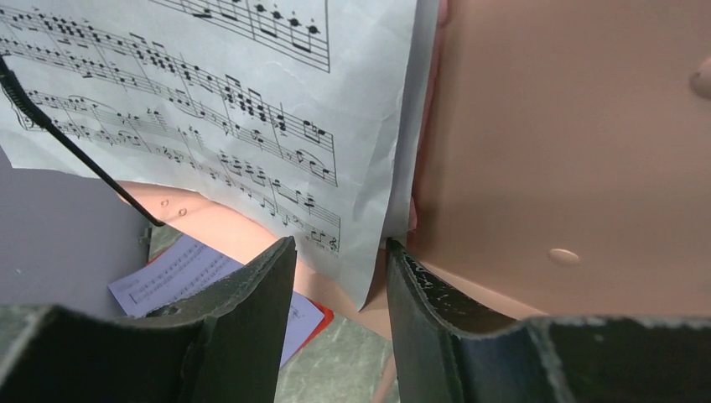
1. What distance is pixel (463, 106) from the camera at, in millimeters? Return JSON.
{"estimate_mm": 75}
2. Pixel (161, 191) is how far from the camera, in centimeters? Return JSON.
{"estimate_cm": 19.0}
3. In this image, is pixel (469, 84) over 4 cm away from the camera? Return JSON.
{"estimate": true}
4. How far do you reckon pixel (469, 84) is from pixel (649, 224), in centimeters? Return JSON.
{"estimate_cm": 4.9}
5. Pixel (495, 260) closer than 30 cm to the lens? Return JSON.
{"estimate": true}
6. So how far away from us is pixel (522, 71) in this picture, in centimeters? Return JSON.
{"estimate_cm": 6.2}
